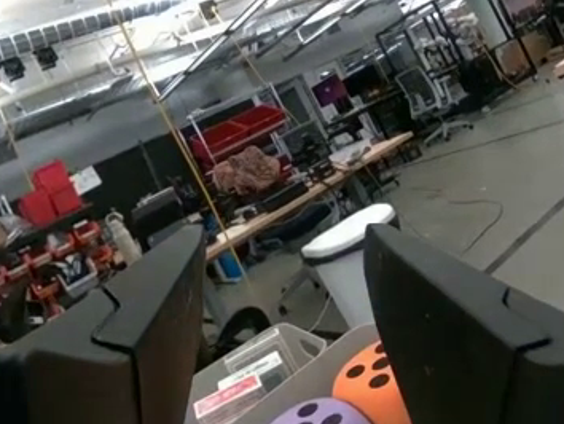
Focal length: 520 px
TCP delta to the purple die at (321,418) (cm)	right by 5; down by 25; forward by 18
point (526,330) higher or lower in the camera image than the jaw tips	lower
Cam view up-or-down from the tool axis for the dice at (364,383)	down
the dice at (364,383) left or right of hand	right
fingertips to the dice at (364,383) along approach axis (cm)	20
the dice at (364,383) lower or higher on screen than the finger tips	lower
